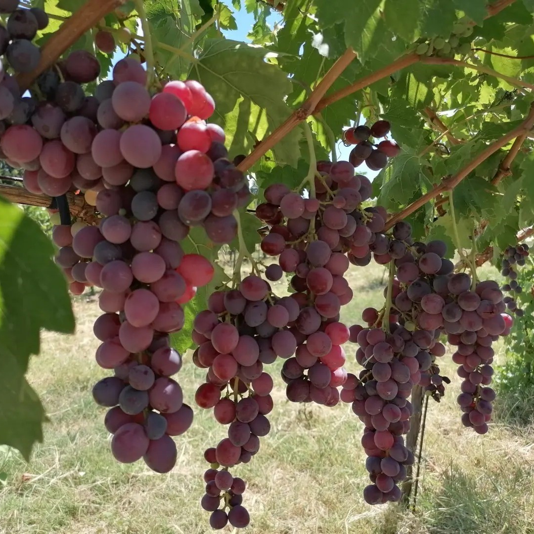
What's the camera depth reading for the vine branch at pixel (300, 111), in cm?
about 57.8 cm
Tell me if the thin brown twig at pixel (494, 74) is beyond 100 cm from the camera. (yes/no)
no
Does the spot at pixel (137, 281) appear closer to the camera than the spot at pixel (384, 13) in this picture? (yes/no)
yes
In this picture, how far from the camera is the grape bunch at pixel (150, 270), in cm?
about 42.5 cm
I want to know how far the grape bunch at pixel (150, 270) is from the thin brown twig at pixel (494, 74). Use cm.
about 41.0 cm
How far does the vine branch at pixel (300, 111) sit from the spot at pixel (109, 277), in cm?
about 24.6 cm
